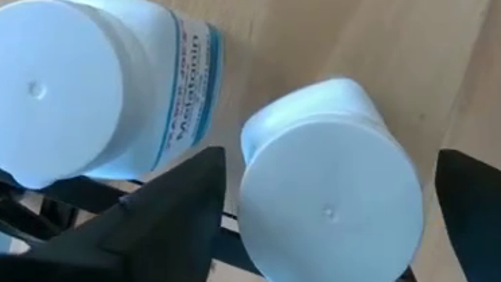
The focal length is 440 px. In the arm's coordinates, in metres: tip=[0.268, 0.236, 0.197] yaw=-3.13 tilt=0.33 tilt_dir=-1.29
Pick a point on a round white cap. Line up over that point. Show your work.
Round white cap: pixel (329, 205)
Spot straight below the gripper: (340, 170)
Offset right in the picture ≈ -0.002 m
Offset up in the picture ≈ -0.002 m
Picture right, in the arm's axes = (cos(yaw), sin(yaw)) = (cos(-3.13), sin(-3.13)) = (-1.000, -0.012)
Picture up, in the arm's axes = (-sin(yaw), cos(yaw)) = (0.012, -1.000)
Move = offset right * picture right + offset up * picture up = -0.002 * (-1.000, -0.012) + (-0.002) * (0.012, -1.000) = (0.002, 0.002) m
Goal = tip + move = (0.268, 0.236) + (0.002, 0.002) = (0.270, 0.238) m
Distance to move = sqrt(0.002^2 + 0.002^2) = 0.003 m
Lined up before moving (within 0.02 m)? 0.003 < 0.02, so yes
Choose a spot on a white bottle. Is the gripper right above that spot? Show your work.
White bottle: pixel (86, 78)
Spot straight below the gripper: (340, 170)
Offset right in the picture ≈ -0.053 m
Offset up in the picture ≈ 0.024 m
Picture right, in the arm's axes = (cos(yaw), sin(yaw)) = (cos(-3.13), sin(-3.13)) = (-1.000, -0.012)
Picture up, in the arm's axes = (-sin(yaw), cos(yaw)) = (0.012, -1.000)
Move = offset right * picture right + offset up * picture up = -0.053 * (-1.000, -0.012) + 0.024 * (0.012, -1.000) = (0.053, -0.023) m
Goal = tip + move = (0.268, 0.236) + (0.053, -0.023) = (0.321, 0.213) m
Distance to move = sqrt(0.053^2 + (-0.023)^2) = 0.058 m
Lined up (within 0.02 m)? 0.058 >= 0.02, so no
